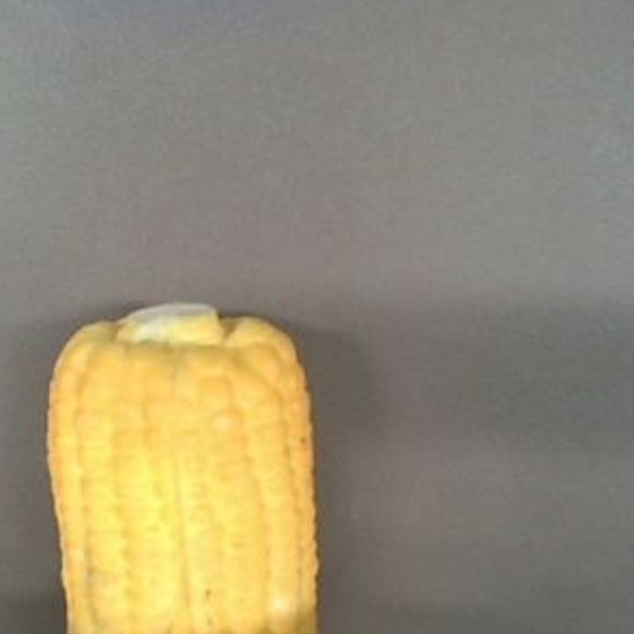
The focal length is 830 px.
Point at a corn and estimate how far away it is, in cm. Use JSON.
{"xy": [181, 430], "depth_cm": 14.1}
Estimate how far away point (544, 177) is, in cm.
17.6
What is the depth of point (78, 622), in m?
0.156
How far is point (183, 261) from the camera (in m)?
0.178
